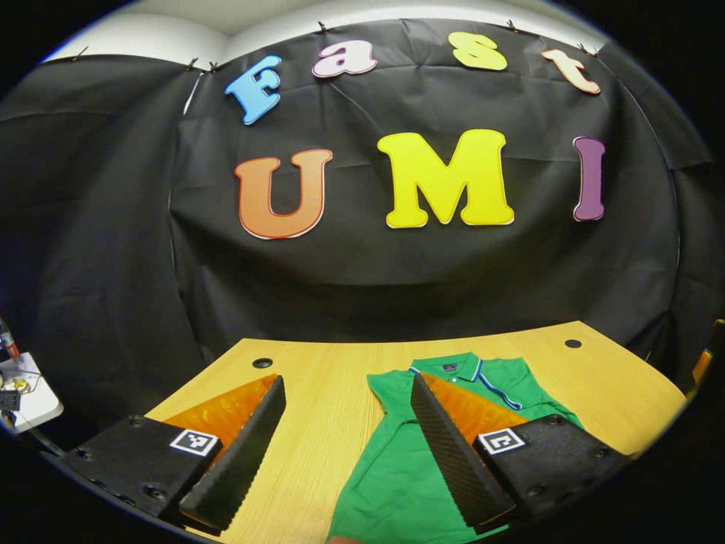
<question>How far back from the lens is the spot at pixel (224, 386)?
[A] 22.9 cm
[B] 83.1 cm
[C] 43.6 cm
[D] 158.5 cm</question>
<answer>[C]</answer>
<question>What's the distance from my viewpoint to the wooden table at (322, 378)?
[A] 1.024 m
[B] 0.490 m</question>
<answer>[B]</answer>
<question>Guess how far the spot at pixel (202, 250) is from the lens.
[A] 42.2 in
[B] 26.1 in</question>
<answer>[B]</answer>
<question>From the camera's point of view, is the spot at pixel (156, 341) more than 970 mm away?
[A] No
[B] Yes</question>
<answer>[A]</answer>
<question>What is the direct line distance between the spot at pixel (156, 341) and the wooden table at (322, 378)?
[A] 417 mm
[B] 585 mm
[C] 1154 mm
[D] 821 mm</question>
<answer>[B]</answer>
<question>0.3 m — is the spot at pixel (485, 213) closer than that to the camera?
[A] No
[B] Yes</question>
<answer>[A]</answer>
